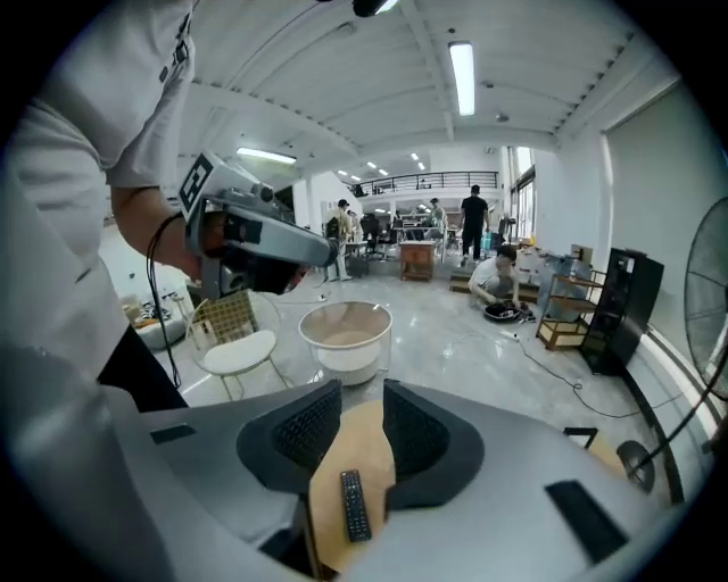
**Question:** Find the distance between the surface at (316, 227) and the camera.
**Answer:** ~436.2 centimetres

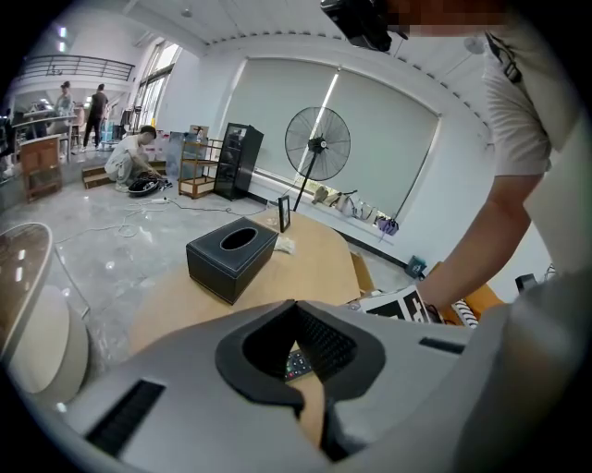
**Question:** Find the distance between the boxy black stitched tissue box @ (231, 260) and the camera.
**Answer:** ~24.1 centimetres

